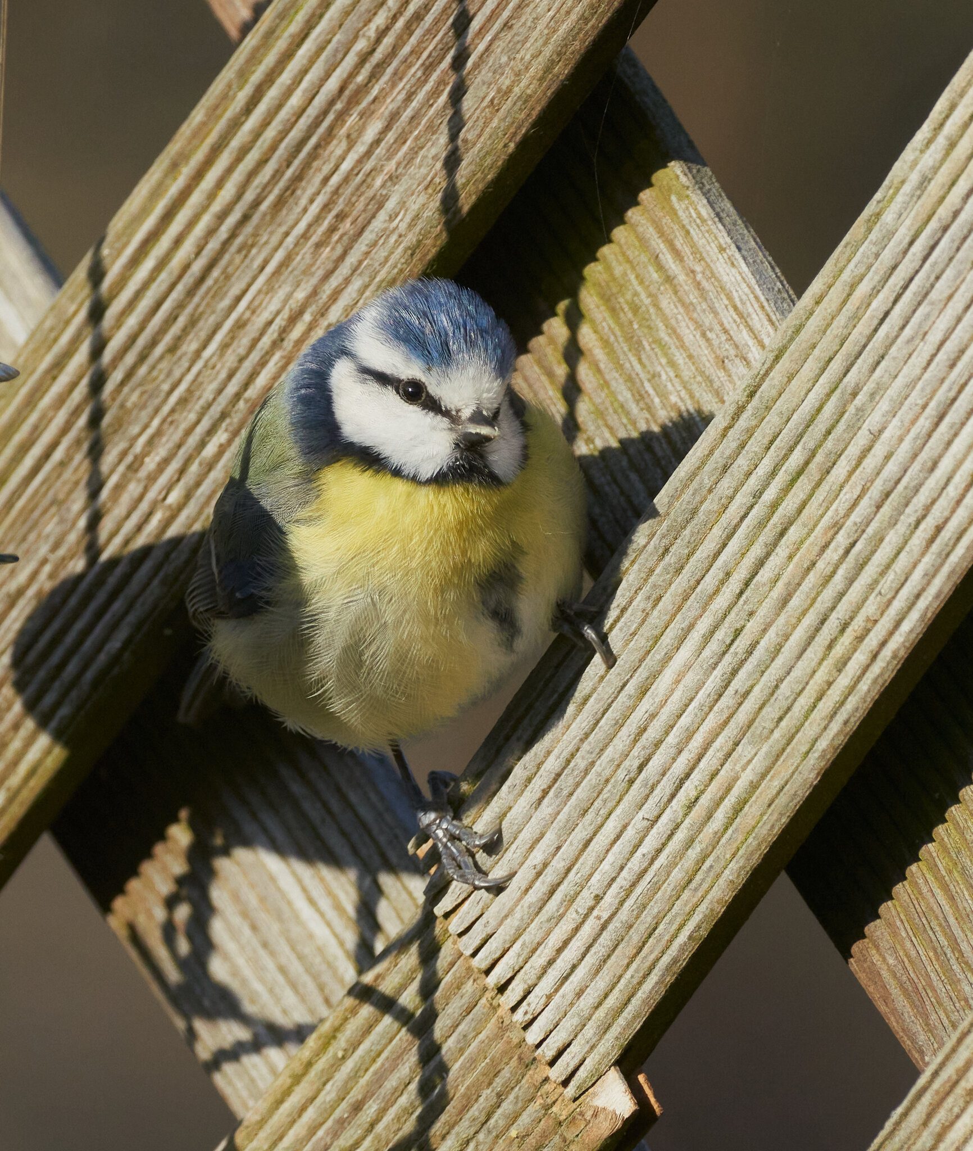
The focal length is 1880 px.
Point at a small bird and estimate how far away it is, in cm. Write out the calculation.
Location: (392, 538)
Opposite edges: (355, 745), (439, 280)
Size in pixels = sqrt((439 - 355)**2 + (745 - 280)**2) = 473 px
Actual size ~ 7.2 cm
Distance from the camera = focal length * actual size / size in pixels = 1880 * 7.2 / 473 = 28.6 cm
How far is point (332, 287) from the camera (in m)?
0.268
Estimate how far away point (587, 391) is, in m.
0.269
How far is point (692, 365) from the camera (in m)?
0.261
